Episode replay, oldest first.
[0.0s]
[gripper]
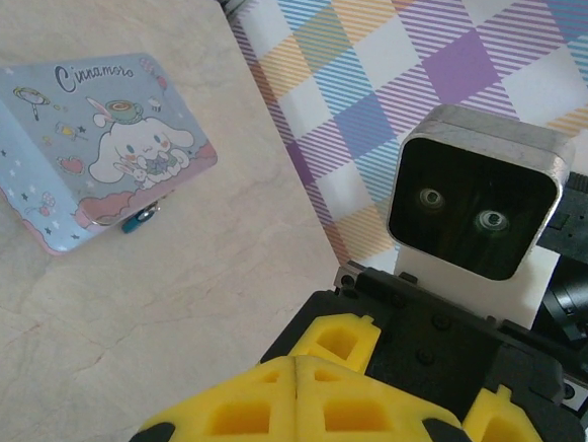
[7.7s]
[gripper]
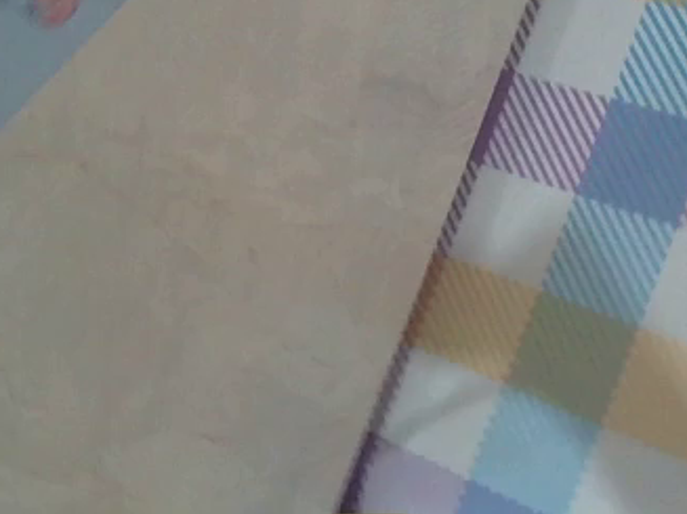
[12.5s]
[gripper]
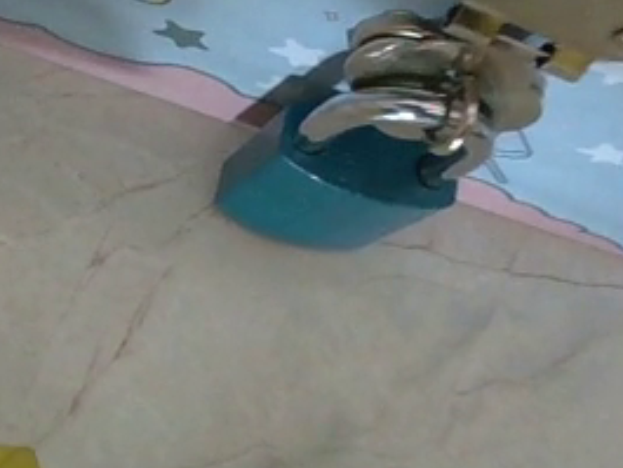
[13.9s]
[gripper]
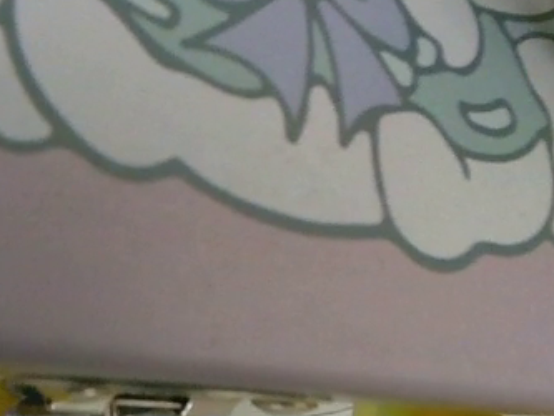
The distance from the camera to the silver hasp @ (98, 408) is 6 cm.
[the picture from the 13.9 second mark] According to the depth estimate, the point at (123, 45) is 4 cm from the camera.
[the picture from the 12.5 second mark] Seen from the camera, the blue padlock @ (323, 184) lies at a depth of 11 cm.
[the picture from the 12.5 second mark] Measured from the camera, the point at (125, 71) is 13 cm away.
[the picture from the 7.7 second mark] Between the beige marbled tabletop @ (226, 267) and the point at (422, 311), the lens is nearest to the beige marbled tabletop @ (226, 267).
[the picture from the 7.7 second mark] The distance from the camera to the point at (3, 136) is 28 cm.
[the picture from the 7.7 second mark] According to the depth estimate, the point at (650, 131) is 68 cm from the camera.
